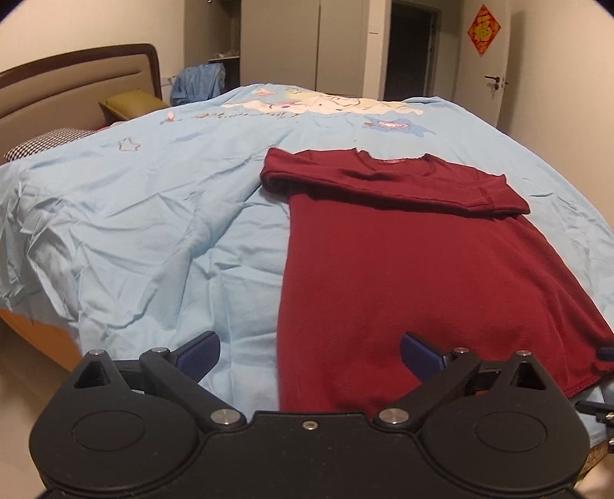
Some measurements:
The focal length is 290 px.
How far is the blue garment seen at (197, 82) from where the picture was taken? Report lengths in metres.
2.18
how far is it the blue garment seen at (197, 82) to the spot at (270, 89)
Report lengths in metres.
1.26
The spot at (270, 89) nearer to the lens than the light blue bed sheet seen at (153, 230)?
no
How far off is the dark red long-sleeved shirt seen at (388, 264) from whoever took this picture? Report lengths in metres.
0.28
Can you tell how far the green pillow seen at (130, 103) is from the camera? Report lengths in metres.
1.30
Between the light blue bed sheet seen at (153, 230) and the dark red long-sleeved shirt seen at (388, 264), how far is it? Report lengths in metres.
0.27
